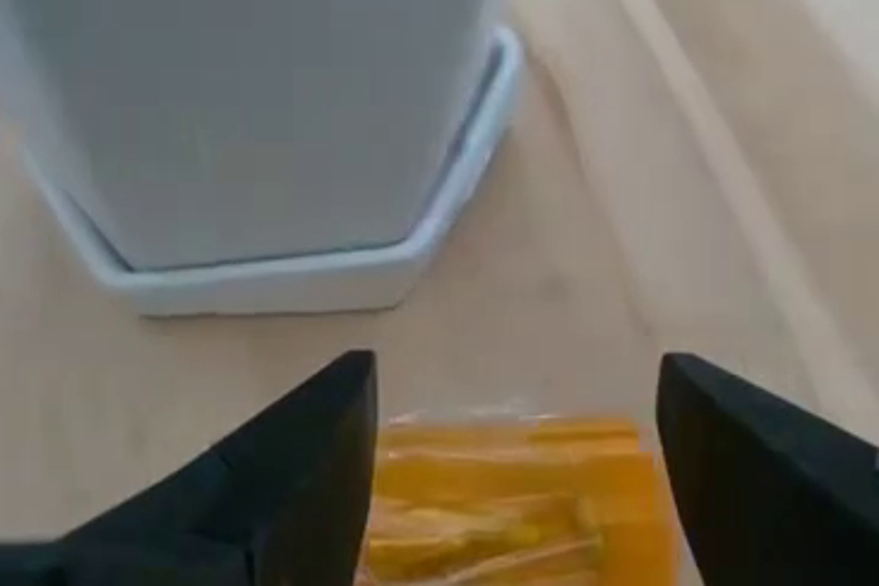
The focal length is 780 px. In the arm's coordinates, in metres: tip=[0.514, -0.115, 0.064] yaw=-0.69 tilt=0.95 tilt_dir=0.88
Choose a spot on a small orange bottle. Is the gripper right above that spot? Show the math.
Small orange bottle: pixel (517, 522)
Where the gripper would land: (508, 462)
Error right in the picture ≈ 0.001 m
Error up in the picture ≈ -0.009 m
Picture right, in the arm's axes = (cos(yaw), sin(yaw)) = (cos(-0.69), sin(-0.69)) = (0.771, -0.637)
Picture up, in the arm's axes = (-sin(yaw), cos(yaw)) = (0.637, 0.771)
Move = error right * picture right + error up * picture up = 0.001 * (0.771, -0.637) + (-0.009) * (0.637, 0.771) = (-0.005, -0.008) m
Target = tip + move = (0.514, -0.115) + (-0.005, -0.008) = (0.509, -0.123) m
Distance to move = sqrt((-0.005)^2 + (-0.008)^2) = 0.009 m
Lined up (within 0.02 m)? 0.009 < 0.02, so yes
